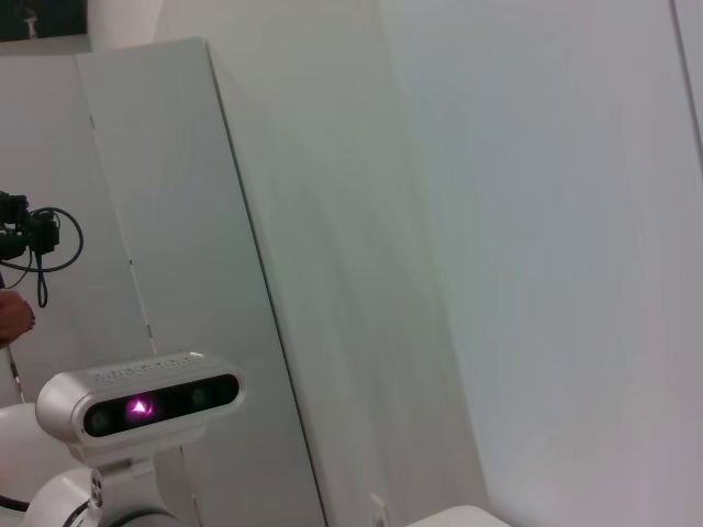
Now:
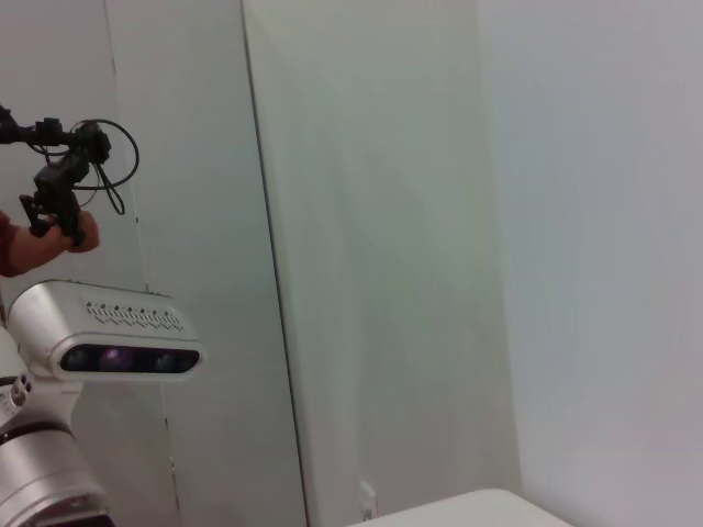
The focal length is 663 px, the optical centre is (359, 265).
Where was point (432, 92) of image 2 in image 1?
[384, 134]
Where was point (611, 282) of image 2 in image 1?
[532, 324]
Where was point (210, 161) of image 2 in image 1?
[195, 203]
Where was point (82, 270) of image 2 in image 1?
[87, 321]
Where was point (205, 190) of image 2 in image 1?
[194, 231]
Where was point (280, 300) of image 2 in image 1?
[278, 326]
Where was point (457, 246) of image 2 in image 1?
[424, 273]
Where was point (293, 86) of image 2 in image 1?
[264, 126]
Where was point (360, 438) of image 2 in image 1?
[365, 453]
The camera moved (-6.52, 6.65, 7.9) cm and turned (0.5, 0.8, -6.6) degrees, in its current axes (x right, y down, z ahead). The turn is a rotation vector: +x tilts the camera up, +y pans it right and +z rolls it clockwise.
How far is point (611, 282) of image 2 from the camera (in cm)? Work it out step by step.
In image 1: (532, 324)
Lens distortion: small
Corrected for the turn = (532, 324) rotated by (-0.5, -0.8, 6.6) degrees = (514, 349)
Parallax in x = 514 − 611 = -97 px
Pixels from centre = 514 − 359 = 155 px
Depth = (focal length × move right − pixels from centre × move ahead) ÷ parallax = (663 × (-6.52) − 155 × 7.9) ÷ (-97) = (-4322.76 − 1224.5) ÷ (-97) = -5547.26 ÷ (-97) = 57.2 cm
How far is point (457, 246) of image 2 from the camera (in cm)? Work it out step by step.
In image 1: (424, 273)
Lens distortion: small
Corrected for the turn = (424, 273) rotated by (-0.5, -0.8, 6.6) degrees = (413, 286)
Parallax in x = 413 − 457 = -44 px
Pixels from centre = 413 − 359 = 54 px
Depth = (focal length × move right − pixels from centre × move ahead) ÷ parallax = (663 × (-6.52) − 54 × 7.9) ÷ (-44) = (-4322.76 − 426.6) ÷ (-44) = -4749.36 ÷ (-44) = 107.9 cm
